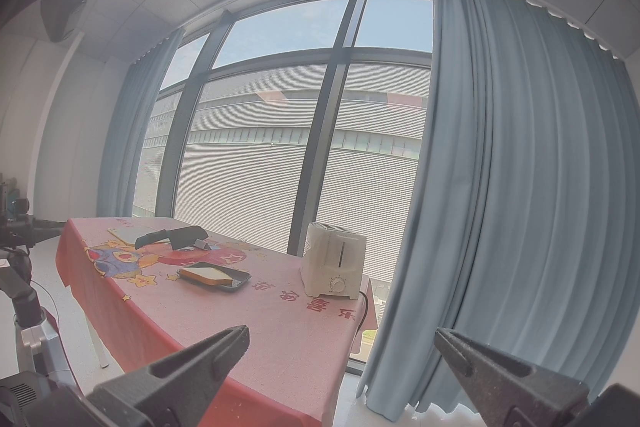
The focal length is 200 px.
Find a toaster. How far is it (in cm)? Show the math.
Location: (332, 268)
Edge pixels: (328, 294), (338, 226)
Apparent size = sqrt((338 - 328)**2 + (294 - 226)**2) = 69 px
Real size ~ 16.1 cm
Distance = focal length * real size / apparent size = 200 * 16.1 / 69 = 46.7 cm
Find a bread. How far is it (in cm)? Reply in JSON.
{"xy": [209, 276], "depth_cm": 35.4}
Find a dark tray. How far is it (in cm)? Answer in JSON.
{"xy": [240, 278], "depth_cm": 42.6}
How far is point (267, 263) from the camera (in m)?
0.61
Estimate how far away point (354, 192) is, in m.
1.06
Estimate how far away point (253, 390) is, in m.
0.17
